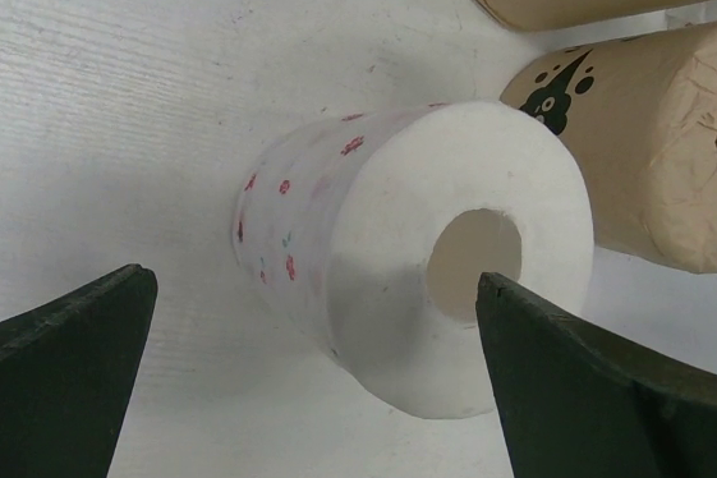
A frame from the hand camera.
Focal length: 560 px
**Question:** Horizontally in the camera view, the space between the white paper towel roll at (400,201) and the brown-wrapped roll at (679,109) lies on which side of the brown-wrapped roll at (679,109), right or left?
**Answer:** Left.

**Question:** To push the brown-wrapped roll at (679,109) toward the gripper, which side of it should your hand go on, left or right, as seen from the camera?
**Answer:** Right.

